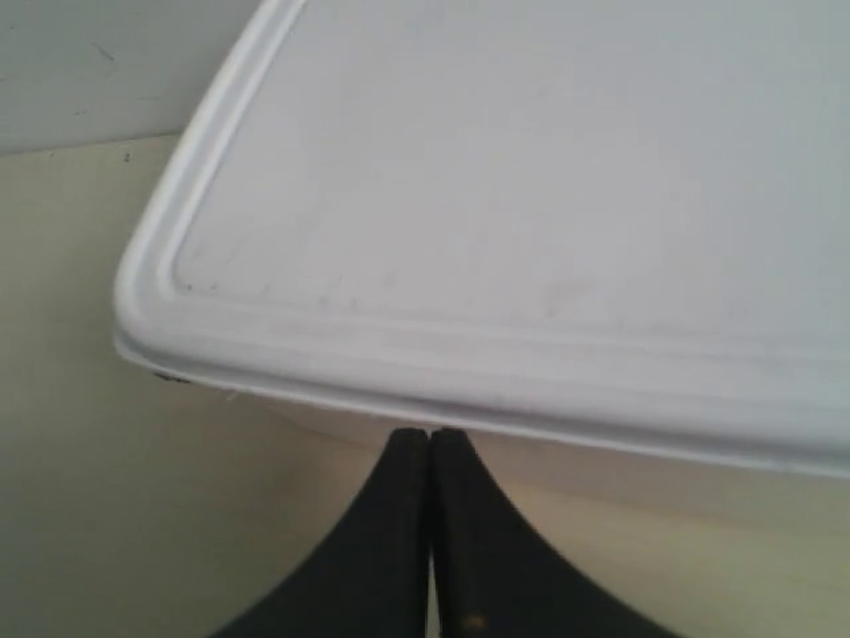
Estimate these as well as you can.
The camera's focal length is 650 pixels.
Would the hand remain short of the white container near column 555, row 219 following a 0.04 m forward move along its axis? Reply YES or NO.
NO
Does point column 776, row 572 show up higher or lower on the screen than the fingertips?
lower
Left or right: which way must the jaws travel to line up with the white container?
right
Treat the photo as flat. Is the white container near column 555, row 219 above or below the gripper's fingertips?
above
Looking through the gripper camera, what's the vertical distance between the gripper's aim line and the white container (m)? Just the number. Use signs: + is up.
0.041
